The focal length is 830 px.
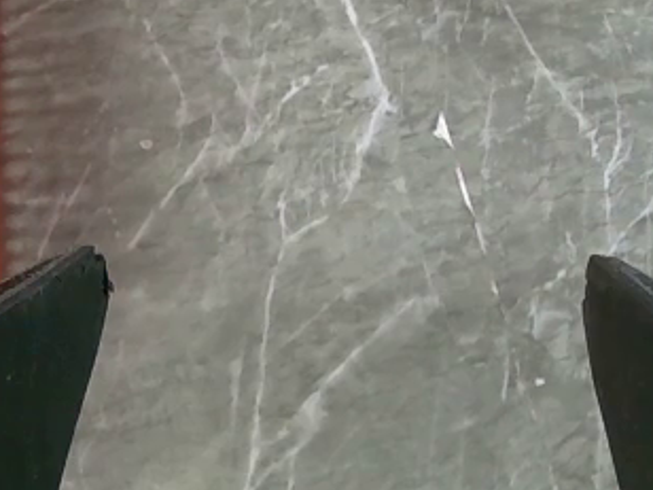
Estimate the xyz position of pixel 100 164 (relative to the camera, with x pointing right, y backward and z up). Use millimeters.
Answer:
(-127, -474, 46)

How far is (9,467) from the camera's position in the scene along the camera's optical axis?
0.382ft

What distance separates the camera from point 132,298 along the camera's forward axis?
1.451 ft

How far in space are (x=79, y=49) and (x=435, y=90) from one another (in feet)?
0.724

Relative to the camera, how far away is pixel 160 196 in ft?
1.537

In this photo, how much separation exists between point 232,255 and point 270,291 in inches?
1.16

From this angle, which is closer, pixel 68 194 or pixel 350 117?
pixel 68 194

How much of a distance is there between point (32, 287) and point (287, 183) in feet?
1.177

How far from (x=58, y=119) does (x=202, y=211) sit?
0.102m

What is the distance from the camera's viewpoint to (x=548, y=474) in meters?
0.421

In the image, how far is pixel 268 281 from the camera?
453 millimetres

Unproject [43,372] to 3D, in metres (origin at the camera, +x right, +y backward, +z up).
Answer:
(-0.041, -0.126, -0.018)

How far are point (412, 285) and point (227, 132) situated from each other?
14.1cm

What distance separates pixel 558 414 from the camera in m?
0.434

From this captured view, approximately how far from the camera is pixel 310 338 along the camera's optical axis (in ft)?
1.446

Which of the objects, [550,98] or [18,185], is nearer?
[18,185]

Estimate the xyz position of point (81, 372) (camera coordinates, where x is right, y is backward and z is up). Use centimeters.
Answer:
(-4.0, -14.3, -2.1)

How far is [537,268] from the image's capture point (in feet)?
1.541

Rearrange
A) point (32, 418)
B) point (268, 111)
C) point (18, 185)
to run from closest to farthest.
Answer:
point (32, 418), point (18, 185), point (268, 111)

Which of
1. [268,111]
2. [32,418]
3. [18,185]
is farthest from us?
[268,111]

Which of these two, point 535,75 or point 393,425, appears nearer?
point 393,425

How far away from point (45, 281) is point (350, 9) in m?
0.447

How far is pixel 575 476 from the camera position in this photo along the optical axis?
42.2 centimetres
